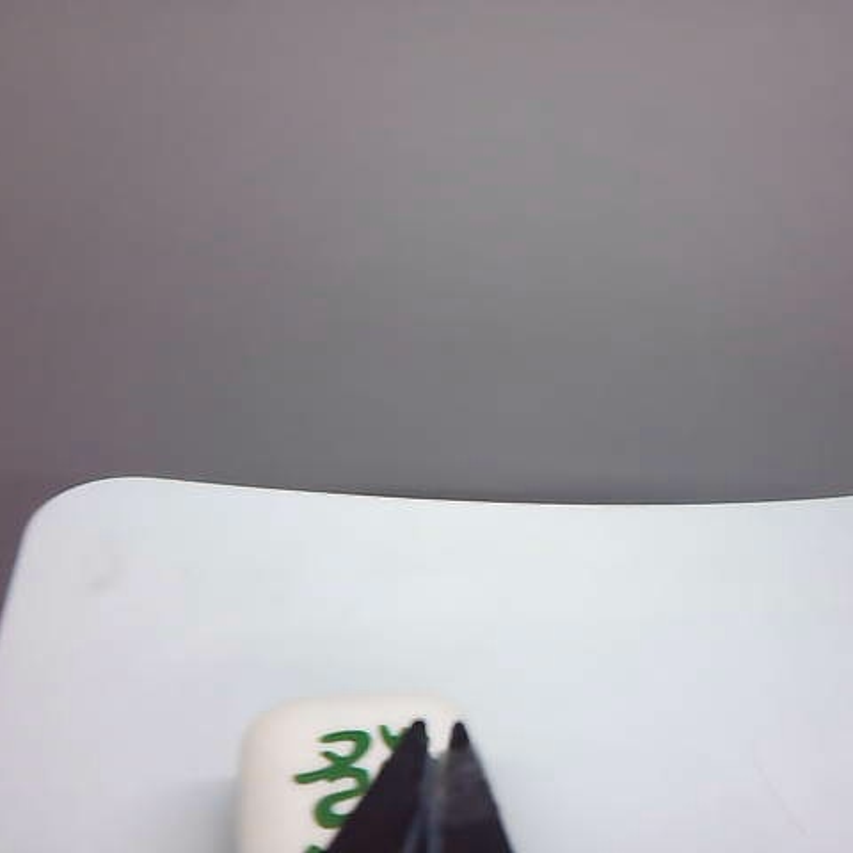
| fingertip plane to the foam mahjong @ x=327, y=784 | 0.11 metres. |
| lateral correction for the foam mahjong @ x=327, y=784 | Left. |
